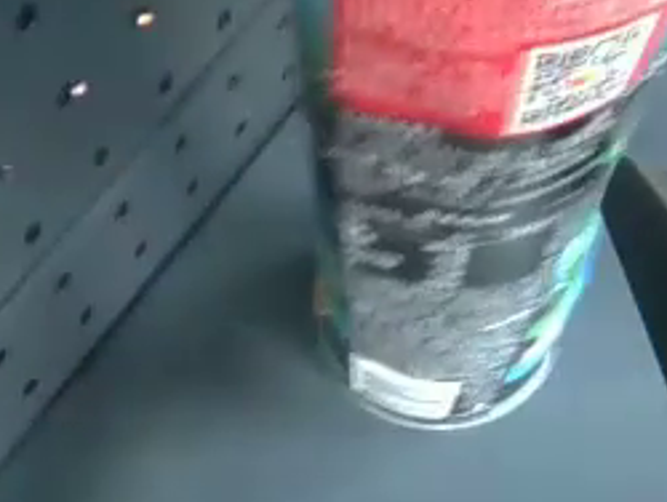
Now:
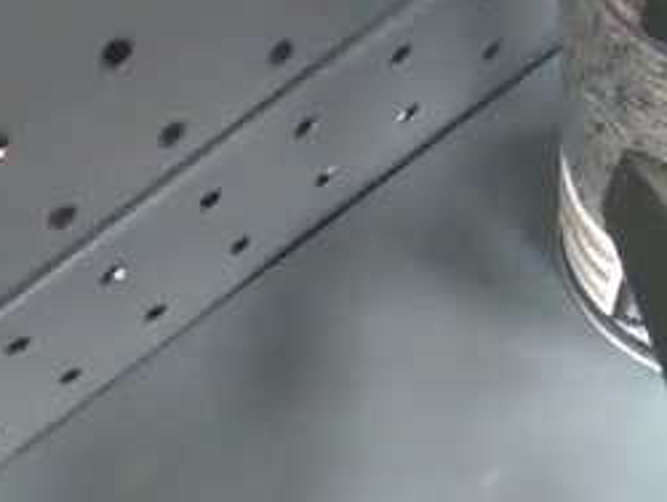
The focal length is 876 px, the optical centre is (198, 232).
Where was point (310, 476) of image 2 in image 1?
out of view
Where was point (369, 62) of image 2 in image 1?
[102, 220]
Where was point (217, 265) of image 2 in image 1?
[15, 408]
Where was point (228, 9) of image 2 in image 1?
out of view
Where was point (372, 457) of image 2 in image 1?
out of view
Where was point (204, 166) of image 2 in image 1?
out of view
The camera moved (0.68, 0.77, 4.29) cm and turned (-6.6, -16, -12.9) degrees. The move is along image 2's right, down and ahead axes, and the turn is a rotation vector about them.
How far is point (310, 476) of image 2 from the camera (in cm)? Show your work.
In image 1: out of view, so can't triangulate
Depth ≈ 18.7 cm
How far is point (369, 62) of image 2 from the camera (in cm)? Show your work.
In image 1: (102, 220)
Lens distortion: small
Without the rotation = (102, 220) rotated by (6.6, 16, 12.9) degrees = (364, 124)
Disparity in y = 124 - 62 = 62 px
Pixels from centre = 124 - 232 = -108 px
Depth = (focal length * move down - pixels from centre * move ahead) / disparity = (876 * 0.77 - (-108) * 4.29) / 62 = (674.52 - (-463.32)) / 62 = 1137.84 / 62 = 18.4 cm
